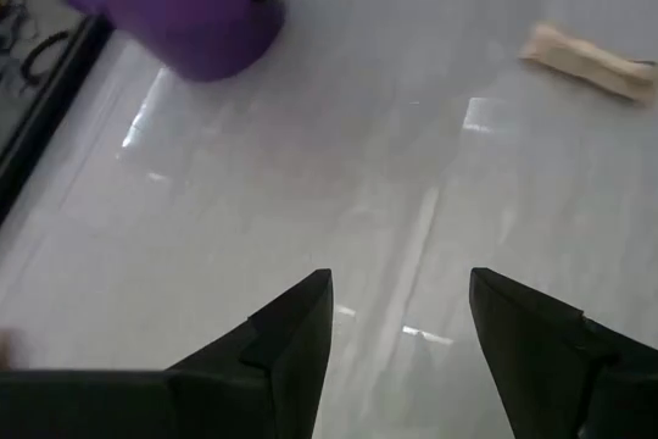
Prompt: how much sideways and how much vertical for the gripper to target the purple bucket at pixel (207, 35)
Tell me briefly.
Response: Adjust 114 millimetres left and 83 millimetres up.

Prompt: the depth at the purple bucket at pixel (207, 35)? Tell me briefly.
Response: The camera is 260 millimetres from the purple bucket at pixel (207, 35).

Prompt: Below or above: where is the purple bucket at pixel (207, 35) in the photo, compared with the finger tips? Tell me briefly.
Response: The purple bucket at pixel (207, 35) appears above the finger tips in the photo.

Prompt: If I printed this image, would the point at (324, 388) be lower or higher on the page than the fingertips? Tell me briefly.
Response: In the image, the point at (324, 388) appears lower than the fingertips.

